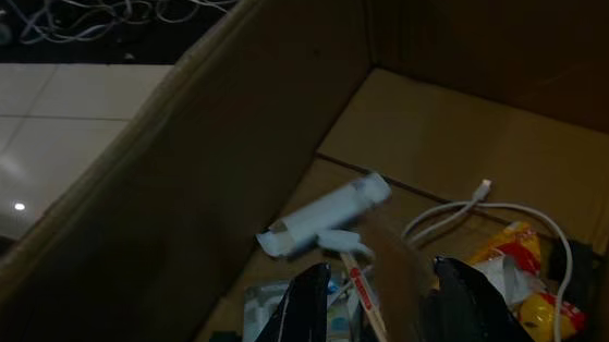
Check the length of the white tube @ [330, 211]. 12.1 centimetres
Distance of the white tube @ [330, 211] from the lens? 37.9 centimetres
